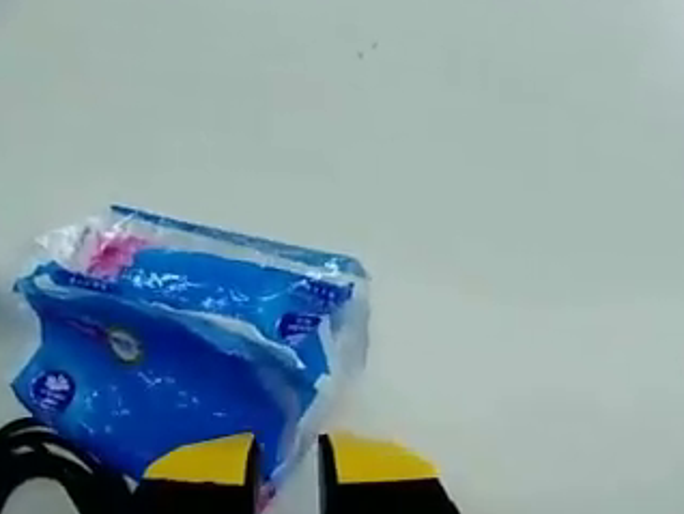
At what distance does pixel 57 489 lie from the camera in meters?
0.143

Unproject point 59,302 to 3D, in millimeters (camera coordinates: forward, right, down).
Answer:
(151, -108, 19)

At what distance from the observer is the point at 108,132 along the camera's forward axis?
0.747 feet

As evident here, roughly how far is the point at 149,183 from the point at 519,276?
176mm

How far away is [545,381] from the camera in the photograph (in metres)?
0.155

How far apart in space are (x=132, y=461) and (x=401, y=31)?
0.849 ft

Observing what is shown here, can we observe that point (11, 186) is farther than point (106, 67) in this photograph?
No

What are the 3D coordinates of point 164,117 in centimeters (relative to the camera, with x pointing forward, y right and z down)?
(22.8, -9.7, -7.7)

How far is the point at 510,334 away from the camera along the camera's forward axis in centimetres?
16.5

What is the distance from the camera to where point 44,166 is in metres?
0.222

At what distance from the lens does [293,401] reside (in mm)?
135

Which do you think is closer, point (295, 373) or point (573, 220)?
point (295, 373)

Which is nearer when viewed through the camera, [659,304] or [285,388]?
[285,388]

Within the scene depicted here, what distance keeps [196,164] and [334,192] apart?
2.79 inches

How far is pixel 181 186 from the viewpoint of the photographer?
20.6 cm

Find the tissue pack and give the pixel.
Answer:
(190, 338)

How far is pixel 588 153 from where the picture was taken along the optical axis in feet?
0.650

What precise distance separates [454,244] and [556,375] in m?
0.067
